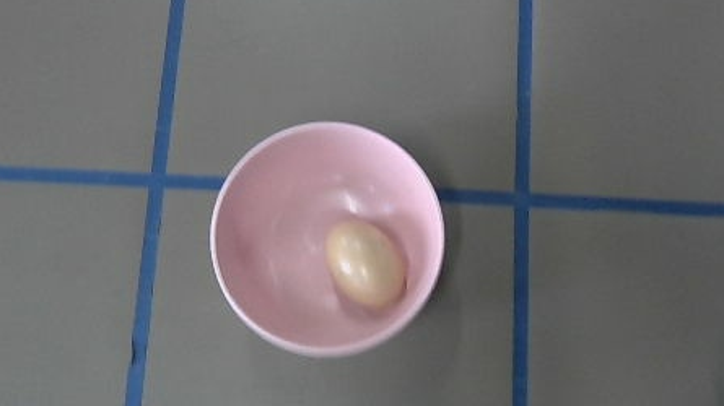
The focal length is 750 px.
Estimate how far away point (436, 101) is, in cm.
50.5
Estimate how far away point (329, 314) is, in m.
0.46
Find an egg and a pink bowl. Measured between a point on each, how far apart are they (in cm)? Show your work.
Egg: at (363, 259), depth ≈ 45.2 cm
Pink bowl: at (313, 176), depth ≈ 47.3 cm
Gap across the image ≈ 6.1 cm
Depth gap = 47.3 - 45.2 = 2.1 cm
Straight-line distance = √(gap across the image² + depth gap²) = √(6.1² + 2.1²) = 6.5 cm
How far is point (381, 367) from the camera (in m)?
0.47
